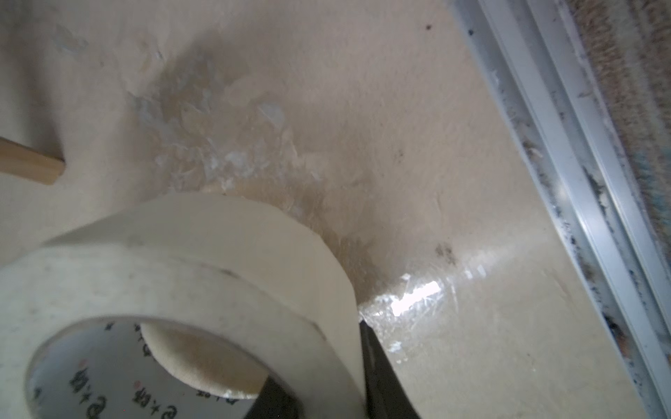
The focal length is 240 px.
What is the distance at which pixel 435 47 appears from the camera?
9.0cm

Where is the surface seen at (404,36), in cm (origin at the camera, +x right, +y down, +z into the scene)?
(2.8, -6.1, 9.0)

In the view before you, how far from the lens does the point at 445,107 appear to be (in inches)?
3.71

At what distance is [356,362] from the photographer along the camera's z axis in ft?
0.212

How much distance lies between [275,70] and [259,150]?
1.22 inches

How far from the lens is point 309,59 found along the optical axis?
0.095 metres

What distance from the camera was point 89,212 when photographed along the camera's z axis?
0.115 metres

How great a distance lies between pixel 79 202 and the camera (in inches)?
4.51

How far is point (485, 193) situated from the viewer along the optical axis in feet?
0.326

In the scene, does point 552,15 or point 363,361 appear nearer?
point 363,361

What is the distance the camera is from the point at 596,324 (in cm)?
10.7

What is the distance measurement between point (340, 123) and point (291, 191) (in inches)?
1.35

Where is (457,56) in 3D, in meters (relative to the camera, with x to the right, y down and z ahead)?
(0.048, -0.054, 0.090)

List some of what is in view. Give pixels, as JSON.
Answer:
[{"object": "aluminium rail", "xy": [581, 181]}]

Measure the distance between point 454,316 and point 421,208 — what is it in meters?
0.052
